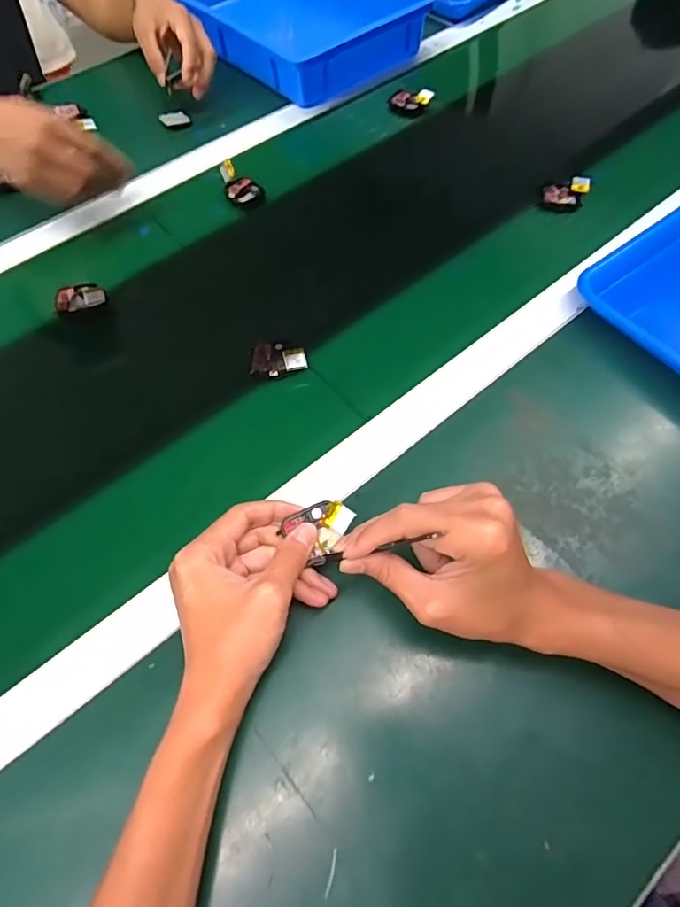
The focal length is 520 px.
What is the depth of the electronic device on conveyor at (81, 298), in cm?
52.7
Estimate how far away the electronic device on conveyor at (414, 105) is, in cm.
68.7
